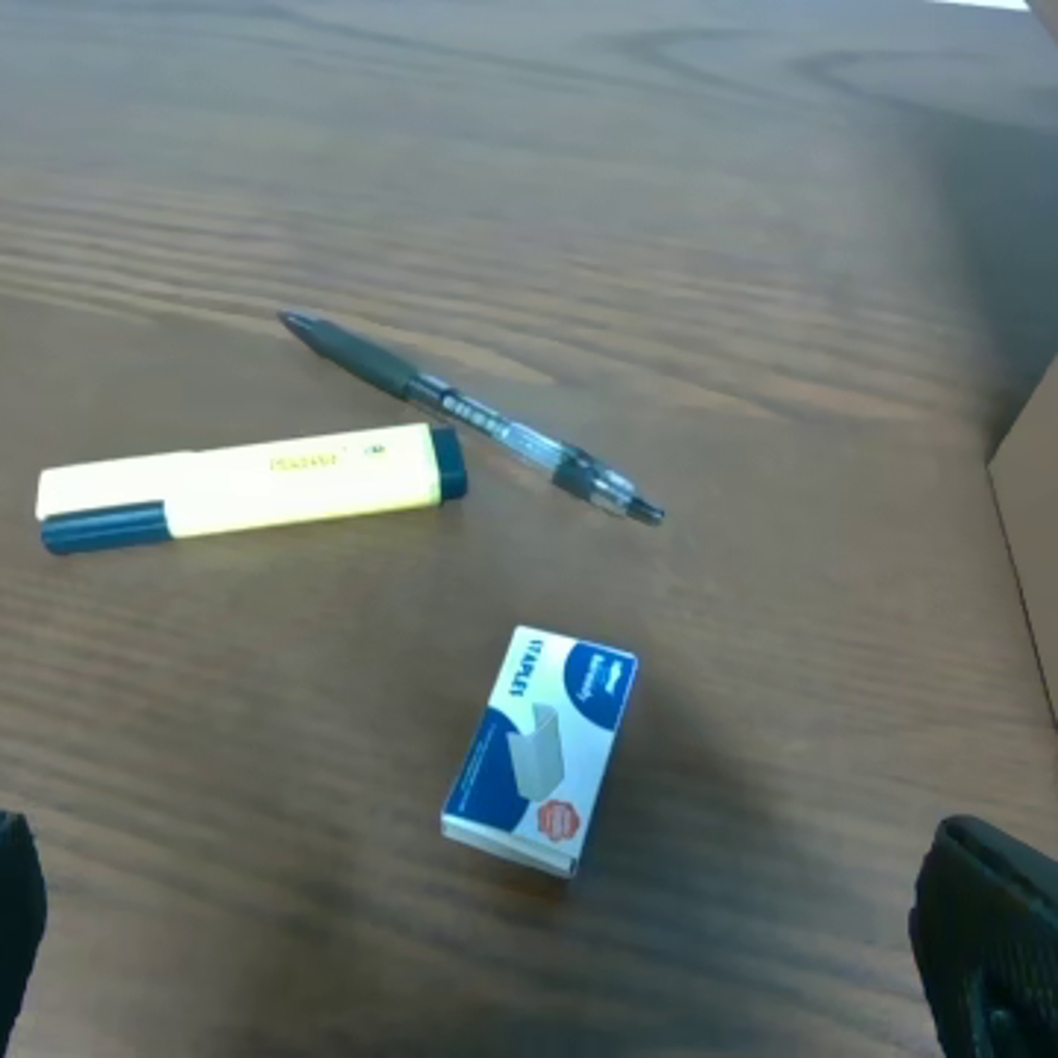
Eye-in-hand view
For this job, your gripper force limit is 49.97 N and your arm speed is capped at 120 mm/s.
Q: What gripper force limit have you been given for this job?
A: My gripper force limit is 49.97 N.
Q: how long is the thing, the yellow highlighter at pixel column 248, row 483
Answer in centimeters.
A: 11.5cm
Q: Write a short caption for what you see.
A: Stationery items on a brown wood-grain surface.
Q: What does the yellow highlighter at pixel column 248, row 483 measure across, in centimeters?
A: 2.3cm
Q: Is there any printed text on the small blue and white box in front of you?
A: Yes, the box has printed text on it.
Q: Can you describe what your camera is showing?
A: A pale yellow highlighter with dark ends, a clear and dark pen, and a small blue and white box of staples lie on a brown wood-grain surface, with dark gripper fingers at the lower edges.
